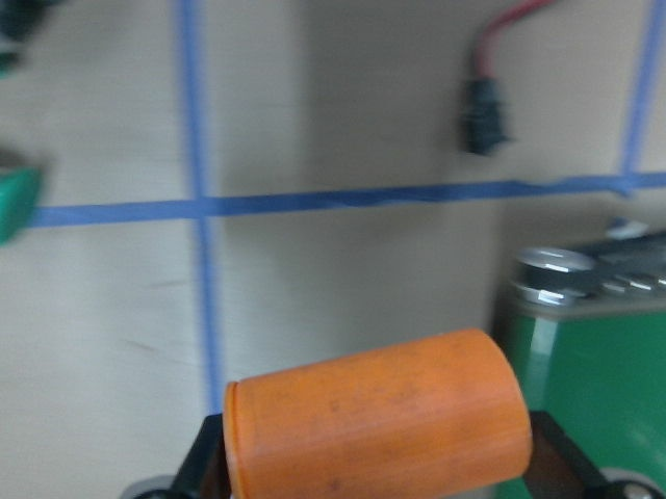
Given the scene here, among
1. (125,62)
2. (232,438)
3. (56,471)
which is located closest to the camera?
(232,438)

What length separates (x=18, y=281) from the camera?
261 millimetres

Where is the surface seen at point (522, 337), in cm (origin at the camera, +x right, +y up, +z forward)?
(9.5, -4.6, 24.7)

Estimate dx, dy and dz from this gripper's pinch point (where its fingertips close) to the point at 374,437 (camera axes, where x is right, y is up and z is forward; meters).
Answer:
(-0.003, 0.011, -0.039)

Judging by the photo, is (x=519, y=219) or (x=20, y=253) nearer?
(x=20, y=253)

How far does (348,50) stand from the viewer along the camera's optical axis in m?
0.253

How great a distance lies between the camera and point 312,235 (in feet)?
0.905

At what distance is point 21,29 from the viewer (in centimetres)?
22.0

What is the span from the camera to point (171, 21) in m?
0.236

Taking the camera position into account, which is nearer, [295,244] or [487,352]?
[487,352]

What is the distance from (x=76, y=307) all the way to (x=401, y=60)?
0.226m

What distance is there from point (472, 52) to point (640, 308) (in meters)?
0.163

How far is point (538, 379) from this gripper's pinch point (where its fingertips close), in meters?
0.131

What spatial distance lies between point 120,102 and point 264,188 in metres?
0.084

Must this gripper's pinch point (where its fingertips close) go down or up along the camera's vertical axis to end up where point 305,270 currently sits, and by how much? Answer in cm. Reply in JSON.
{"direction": "up", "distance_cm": 4.5}

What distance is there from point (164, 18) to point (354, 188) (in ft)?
0.419

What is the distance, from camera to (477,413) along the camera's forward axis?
0.127 meters

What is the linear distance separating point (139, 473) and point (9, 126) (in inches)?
8.74

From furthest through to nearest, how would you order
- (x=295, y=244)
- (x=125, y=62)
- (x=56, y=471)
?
1. (x=56, y=471)
2. (x=295, y=244)
3. (x=125, y=62)

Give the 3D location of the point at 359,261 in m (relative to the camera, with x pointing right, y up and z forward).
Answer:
(0.013, -0.008, 0.280)

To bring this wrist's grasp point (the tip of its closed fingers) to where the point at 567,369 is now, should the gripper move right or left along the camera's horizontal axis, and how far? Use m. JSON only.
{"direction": "right", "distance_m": 0.110}

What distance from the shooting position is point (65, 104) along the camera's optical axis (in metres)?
0.239

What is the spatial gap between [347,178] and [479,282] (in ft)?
0.334

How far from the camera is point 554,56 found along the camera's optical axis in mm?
272

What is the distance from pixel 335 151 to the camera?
0.266m

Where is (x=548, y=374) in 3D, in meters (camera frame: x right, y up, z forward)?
(0.111, -0.066, 0.252)

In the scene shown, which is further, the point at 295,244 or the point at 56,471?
the point at 56,471
